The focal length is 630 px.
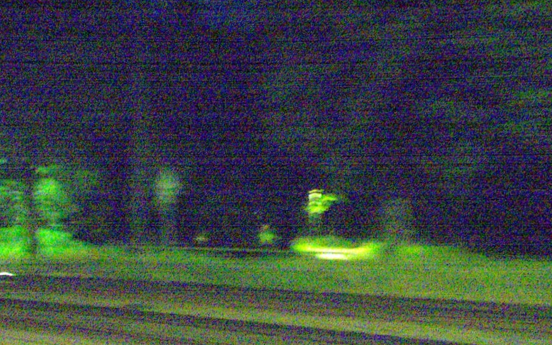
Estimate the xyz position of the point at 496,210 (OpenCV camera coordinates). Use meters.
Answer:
(10.54, 1.85, 31.80)

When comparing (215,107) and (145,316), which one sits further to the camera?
(215,107)

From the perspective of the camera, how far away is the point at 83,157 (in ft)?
70.8

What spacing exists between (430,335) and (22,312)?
299 inches

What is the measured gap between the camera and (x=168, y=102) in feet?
96.2

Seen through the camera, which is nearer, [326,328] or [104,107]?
[326,328]

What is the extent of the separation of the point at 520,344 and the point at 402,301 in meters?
3.58

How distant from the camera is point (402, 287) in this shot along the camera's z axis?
1418 cm

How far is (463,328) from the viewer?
1024 cm

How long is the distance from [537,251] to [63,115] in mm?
18887

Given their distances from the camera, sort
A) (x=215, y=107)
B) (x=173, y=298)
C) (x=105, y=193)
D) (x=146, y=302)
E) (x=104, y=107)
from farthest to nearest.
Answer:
(x=105, y=193), (x=215, y=107), (x=104, y=107), (x=173, y=298), (x=146, y=302)

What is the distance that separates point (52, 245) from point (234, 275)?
19.2 m

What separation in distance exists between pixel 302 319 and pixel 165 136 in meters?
19.6

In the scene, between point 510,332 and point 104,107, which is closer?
point 510,332

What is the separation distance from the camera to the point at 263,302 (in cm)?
1363

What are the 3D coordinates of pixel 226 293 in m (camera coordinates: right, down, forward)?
(-1.15, 2.72, 14.36)

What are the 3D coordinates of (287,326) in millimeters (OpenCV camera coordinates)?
(167, 2474, 10311)

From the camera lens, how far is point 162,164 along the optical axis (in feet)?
86.9

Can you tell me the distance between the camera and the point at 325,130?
17529 millimetres

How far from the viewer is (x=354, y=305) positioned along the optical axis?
12802 mm

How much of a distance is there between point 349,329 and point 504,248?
18.7m

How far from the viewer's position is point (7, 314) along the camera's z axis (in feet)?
38.5

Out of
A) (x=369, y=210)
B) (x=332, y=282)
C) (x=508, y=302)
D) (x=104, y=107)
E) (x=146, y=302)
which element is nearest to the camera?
(x=508, y=302)
